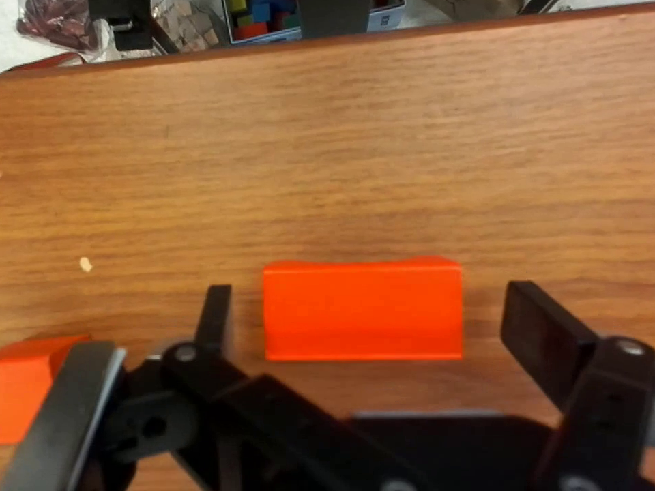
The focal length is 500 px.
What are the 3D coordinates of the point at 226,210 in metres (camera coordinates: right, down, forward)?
(-0.037, -0.013, 0.183)

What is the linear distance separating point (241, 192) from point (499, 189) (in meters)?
0.091

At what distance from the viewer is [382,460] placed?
0.243ft

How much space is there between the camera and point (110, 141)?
183 millimetres

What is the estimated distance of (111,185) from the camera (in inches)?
7.25

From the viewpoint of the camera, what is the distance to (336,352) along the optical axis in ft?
0.517

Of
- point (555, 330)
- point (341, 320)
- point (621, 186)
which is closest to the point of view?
point (555, 330)

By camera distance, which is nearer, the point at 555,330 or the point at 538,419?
the point at 555,330

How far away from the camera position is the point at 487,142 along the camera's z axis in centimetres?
17.8

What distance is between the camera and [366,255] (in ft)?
0.597

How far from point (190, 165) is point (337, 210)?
0.186 ft

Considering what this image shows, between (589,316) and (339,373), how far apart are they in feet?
0.291

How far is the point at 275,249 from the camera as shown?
183 millimetres

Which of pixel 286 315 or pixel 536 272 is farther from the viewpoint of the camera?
pixel 536 272

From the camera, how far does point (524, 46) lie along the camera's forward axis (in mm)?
176

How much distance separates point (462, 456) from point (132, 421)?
0.068m

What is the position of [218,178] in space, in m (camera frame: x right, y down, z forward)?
(-0.040, -0.025, 0.182)

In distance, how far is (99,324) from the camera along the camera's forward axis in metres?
0.187

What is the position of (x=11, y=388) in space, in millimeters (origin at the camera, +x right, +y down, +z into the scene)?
(-103, 47, 156)

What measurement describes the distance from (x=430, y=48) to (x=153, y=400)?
0.144 meters

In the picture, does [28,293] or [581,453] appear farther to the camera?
[28,293]

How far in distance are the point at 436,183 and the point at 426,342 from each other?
5.7cm

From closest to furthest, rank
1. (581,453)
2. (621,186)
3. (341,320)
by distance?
(581,453)
(341,320)
(621,186)
